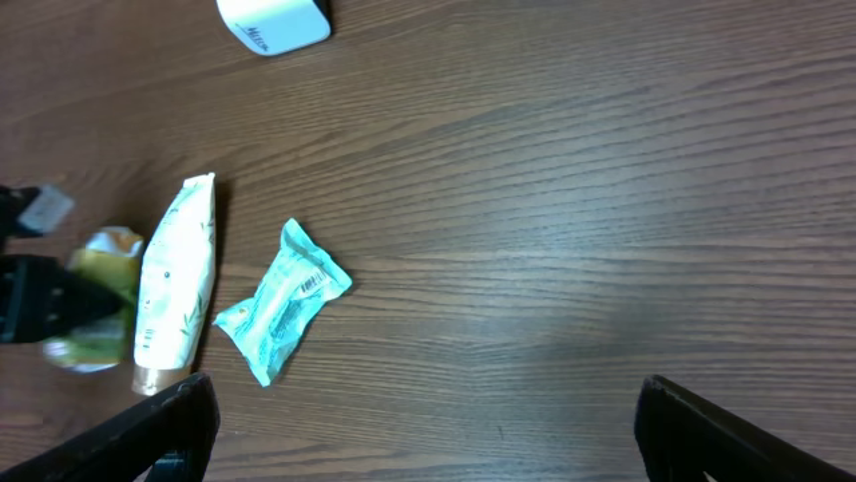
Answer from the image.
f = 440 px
Identify whether the black-and-white barcode at x=313, y=283 is left or right of the gripper in the image.
A. left
B. right
Answer: A.
Forward distance along the gripper's axis, fingertips to the black-and-white barcode at x=313, y=283?
A. 0.667 meters
B. 0.407 meters
C. 0.152 meters
D. 0.249 meters
Answer: D.
